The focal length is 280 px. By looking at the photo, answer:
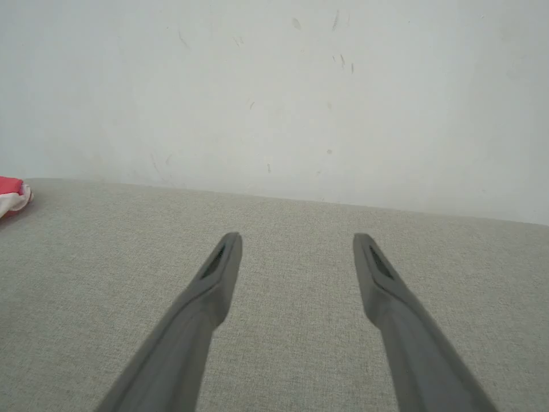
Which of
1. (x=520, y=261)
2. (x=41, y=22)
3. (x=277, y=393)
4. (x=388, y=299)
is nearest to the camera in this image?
(x=388, y=299)

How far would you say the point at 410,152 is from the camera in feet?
1.71

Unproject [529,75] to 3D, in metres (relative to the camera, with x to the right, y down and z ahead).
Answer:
(0.408, -0.209, 0.404)

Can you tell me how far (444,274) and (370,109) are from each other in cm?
31.4

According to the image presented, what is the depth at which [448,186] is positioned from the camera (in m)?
0.54

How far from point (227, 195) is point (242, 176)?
0.15 m

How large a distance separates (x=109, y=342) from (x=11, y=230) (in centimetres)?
27.2

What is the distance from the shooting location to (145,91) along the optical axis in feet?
1.88

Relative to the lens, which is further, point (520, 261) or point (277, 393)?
point (520, 261)

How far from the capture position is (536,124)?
440 mm

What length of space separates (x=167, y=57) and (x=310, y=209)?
0.38 m

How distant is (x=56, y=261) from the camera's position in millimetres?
331

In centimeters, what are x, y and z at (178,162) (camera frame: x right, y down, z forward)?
(-21.3, -9.6, 64.8)

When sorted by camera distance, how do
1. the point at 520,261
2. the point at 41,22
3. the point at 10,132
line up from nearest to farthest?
the point at 520,261 < the point at 41,22 < the point at 10,132

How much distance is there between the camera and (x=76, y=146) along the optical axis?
68.7 cm

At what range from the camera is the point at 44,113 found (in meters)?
0.66

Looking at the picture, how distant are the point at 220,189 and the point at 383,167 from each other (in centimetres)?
36.3

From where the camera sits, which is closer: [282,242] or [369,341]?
[369,341]

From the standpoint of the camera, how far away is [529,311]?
10.37 inches

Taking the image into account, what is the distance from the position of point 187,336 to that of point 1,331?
300 mm

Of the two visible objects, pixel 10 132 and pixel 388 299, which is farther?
pixel 10 132

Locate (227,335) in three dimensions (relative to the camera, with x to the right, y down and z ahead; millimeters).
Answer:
(-41, 112, 248)

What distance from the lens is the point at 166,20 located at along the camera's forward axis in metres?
0.49
